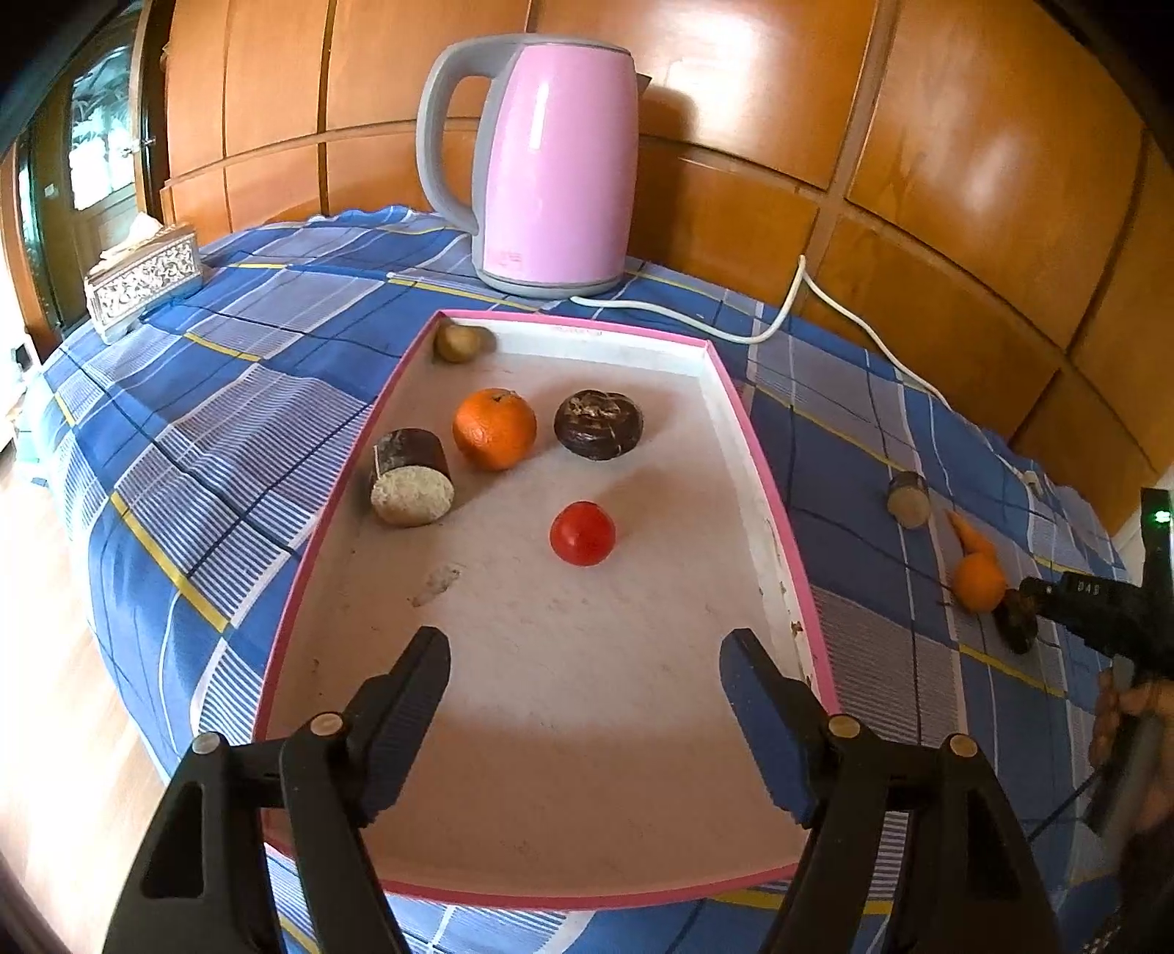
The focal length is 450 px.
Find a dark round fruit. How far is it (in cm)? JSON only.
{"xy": [596, 425], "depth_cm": 21.4}
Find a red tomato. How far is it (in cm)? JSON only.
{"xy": [580, 531], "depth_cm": 17.2}
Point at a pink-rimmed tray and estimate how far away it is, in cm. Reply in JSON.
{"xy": [585, 766], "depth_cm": 13.3}
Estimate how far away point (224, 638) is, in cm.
13.7
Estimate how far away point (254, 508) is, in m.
0.179
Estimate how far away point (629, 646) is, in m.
0.165
